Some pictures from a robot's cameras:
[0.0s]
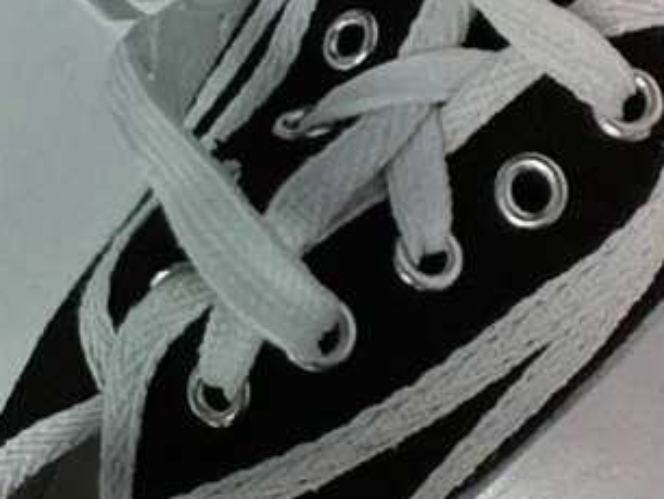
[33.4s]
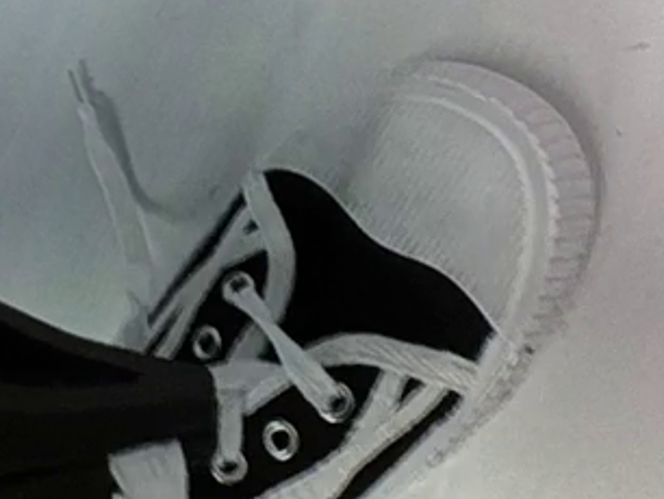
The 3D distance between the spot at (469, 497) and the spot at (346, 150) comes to 0.101 metres.
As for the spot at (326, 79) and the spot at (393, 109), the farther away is the spot at (326, 79).
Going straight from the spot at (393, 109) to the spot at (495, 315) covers 0.054 metres.
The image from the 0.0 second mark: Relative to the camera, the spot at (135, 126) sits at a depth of 0.096 metres.
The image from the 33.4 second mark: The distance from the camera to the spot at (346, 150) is 0.181 metres.
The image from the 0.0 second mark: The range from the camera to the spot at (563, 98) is 0.085 metres.
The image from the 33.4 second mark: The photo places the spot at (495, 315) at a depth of 0.163 metres.
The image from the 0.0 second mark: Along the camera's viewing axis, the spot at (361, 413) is 0.090 metres out.
